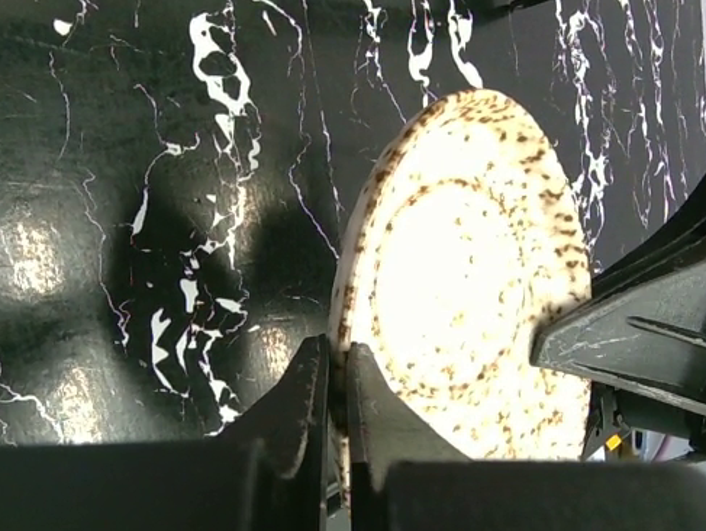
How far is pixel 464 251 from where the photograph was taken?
17.6 centimetres

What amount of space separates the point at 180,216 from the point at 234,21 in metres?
0.091

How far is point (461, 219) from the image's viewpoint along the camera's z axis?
175 millimetres

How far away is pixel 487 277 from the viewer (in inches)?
7.22

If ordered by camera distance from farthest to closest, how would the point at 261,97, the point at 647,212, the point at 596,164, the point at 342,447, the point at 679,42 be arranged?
the point at 679,42 → the point at 647,212 → the point at 596,164 → the point at 261,97 → the point at 342,447

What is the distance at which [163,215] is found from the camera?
9.15 inches

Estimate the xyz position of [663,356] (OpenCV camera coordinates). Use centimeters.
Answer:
(11.4, 3.3, 20.6)

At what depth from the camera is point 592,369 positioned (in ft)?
0.661

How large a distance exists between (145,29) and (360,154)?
11.9cm

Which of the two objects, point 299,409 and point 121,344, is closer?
point 299,409

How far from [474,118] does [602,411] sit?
1.081ft

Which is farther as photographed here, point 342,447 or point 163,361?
point 163,361

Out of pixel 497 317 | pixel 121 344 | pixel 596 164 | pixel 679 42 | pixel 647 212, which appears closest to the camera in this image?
pixel 497 317

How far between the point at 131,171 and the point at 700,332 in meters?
0.225

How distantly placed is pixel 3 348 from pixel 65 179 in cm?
6.5

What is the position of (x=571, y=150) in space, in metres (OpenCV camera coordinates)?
(0.167, -0.088, 0.433)

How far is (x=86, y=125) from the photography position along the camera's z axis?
213 mm

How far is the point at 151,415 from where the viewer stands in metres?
0.230

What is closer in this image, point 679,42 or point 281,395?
point 281,395

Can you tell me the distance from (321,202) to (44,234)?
4.99 inches

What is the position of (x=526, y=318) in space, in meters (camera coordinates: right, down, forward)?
(0.061, 0.019, 0.197)

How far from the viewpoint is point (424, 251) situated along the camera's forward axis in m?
0.165

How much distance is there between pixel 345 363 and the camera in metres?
0.133
